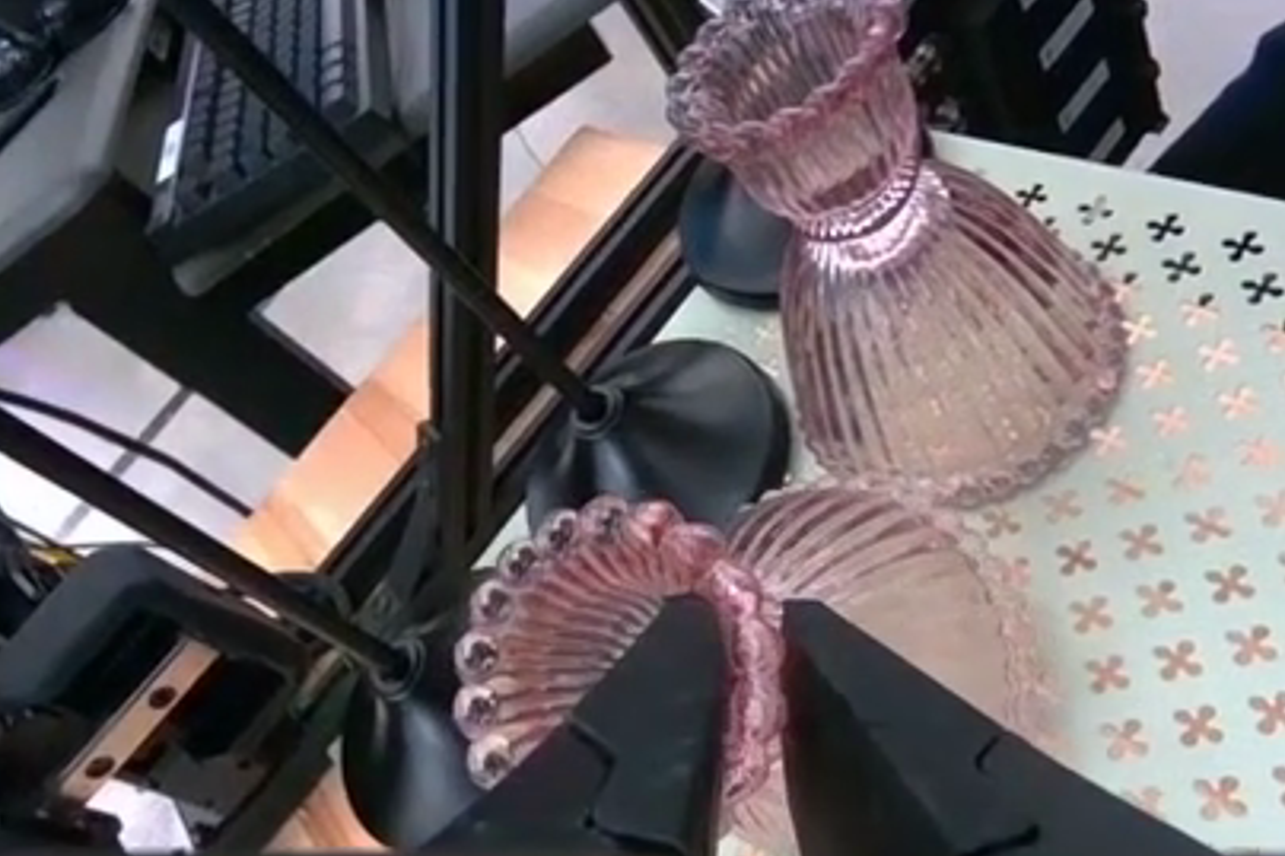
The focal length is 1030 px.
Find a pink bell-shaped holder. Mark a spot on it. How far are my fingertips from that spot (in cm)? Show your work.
Where the fingertips would meet: at (753, 642), depth ≈ 11.0 cm
Pink bell-shaped holder: at (949, 313), depth ≈ 18.5 cm
Forward = object depth - fingertip depth = 18.5 - 11.0 = 7.5 cm
Right of the fingertips ≈ 4.2 cm
Down from the fingertips ≈ -4.6 cm
Total distance = √(forward² + right² + down²) = √(7.5² + 4.2² + (-4.6)²) = 9.7 cm
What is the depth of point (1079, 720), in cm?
17.1
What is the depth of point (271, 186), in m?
0.58
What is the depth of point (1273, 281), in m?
0.19
